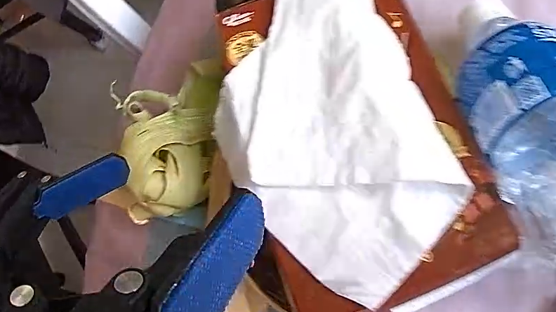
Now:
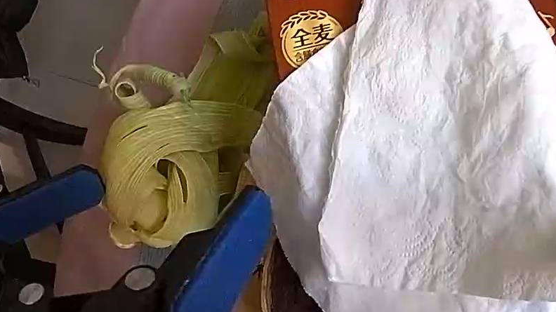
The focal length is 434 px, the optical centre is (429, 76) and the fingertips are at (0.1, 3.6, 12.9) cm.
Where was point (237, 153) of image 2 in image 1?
[213, 145]
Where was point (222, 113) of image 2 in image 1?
[201, 117]
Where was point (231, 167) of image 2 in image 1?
[209, 153]
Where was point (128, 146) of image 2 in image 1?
[137, 144]
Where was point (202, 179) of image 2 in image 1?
[188, 162]
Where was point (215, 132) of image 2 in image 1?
[196, 130]
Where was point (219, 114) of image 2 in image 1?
[198, 118]
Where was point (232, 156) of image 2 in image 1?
[209, 144]
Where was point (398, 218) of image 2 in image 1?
[293, 143]
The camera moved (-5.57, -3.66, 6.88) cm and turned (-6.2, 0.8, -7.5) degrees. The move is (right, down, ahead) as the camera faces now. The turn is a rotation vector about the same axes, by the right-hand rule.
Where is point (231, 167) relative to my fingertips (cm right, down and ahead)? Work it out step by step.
Match in image 1: (209, 153)
Lens distortion: large, but it mostly cancels out here
With the camera's turn undone = (209, 153) rotated by (6.2, -0.8, 7.5) degrees = (198, 76)
Shift in y = 76 - 167 = -91 px
Pixels from centre = 76 - 76 = 0 px
Depth = (focal length * move down - pixels from centre * move ahead) / shift = (434 * (-3.66) - 0 * 6.88) / (-91) = (-1588.44 - 0) / (-91) = -1588.44 / (-91) = 17.5 cm
Right of the camera ~ -8.8 cm
Down from the camera ~ 4.1 cm
Offset = (right, down, depth) - fingertips = (-8.8, 4.1, 17.5) - (0.1, 3.6, 12.9) = (-8.9, 0.5, 4.6) cm
Would closing now pinch that exact spot? no
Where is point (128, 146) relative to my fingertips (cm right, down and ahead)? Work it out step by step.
Match in image 1: (137, 144)
Lens distortion: too large to triangulate
Depth ~ 13.6 cm
Right of the camera ~ -11.6 cm
Down from the camera ~ 2.7 cm
Offset = (right, down, depth) - fingertips = (-11.6, 2.7, 13.6) - (0.1, 3.6, 12.9) = (-11.7, -0.9, 0.7) cm
Would closing now pinch that exact spot? no
